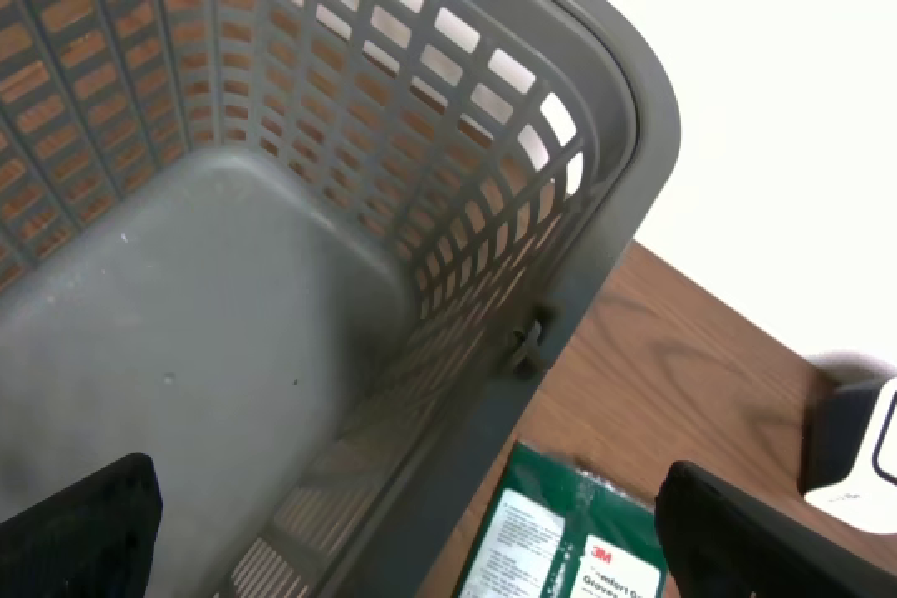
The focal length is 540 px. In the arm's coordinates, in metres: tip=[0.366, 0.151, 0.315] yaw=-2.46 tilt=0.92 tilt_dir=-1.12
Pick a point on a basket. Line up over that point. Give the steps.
Basket: pixel (607, 100)
Going straight down, the gripper lands at: (283, 529)
Gap right in the picture ≈ 0.103 m
Gap up in the picture ≈ 0.167 m
Picture right, in the arm's axes = (cos(yaw), sin(yaw)) = (cos(-2.46), sin(-2.46)) = (-0.777, -0.630)
Picture up, in the arm's axes = (-sin(yaw), cos(yaw)) = (0.630, -0.777)
Move = gap right × picture right + gap up × picture up = 0.103 × (-0.777, -0.630) + 0.167 × (0.630, -0.777) = (0.025, -0.195) m
Goal = tip + move = (0.366, 0.151) + (0.025, -0.195) = (0.391, -0.044) m
Distance to move = √(0.025² + (-0.195)²) = 0.197 m
Already lined up (within 0.02 m)? 0.197 ≥ 0.02, so no
